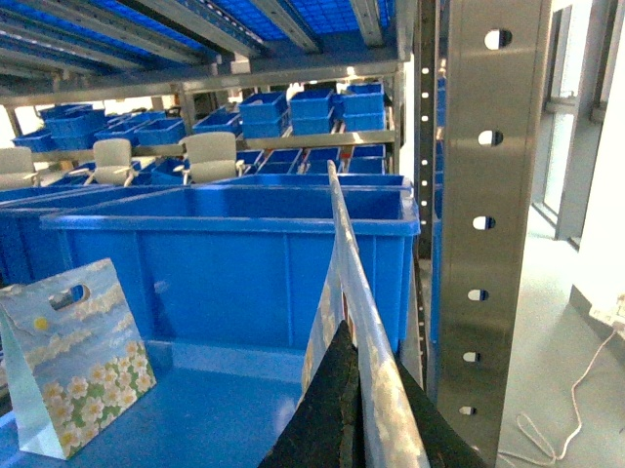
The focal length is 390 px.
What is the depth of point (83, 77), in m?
1.052
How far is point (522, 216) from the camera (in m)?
0.230
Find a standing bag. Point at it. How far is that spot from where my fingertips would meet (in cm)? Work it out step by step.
Where the fingertips would meet: pixel (355, 331), depth ≈ 10.1 cm
Standing bag: pixel (73, 356), depth ≈ 36.6 cm
Forward = object depth - fingertip depth = 36.6 - 10.1 = 26.5 cm
Right of the fingertips ≈ -24.0 cm
Down from the fingertips ≈ 8.3 cm
Total distance = √(forward² + right² + down²) = √(26.5² + (-24.0)² + 8.3²) = 36.7 cm
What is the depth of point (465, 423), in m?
0.296
